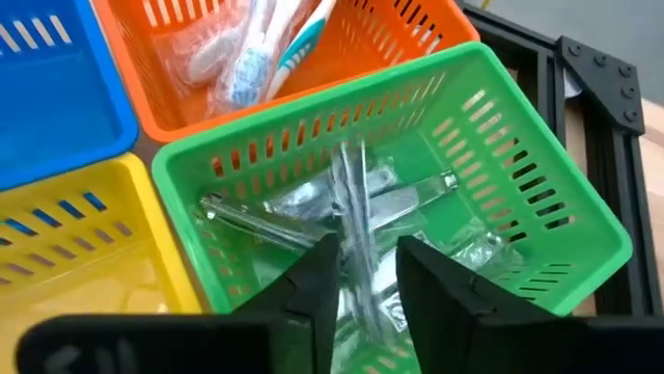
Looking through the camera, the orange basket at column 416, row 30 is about 7.0 inches away.
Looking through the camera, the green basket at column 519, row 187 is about 6.3 inches away.
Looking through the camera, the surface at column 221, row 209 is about 5.3 inches away.
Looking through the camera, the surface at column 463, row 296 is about 2.6 inches away.
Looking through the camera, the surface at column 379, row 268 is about 6.0 inches away.
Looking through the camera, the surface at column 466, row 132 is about 6.9 inches away.
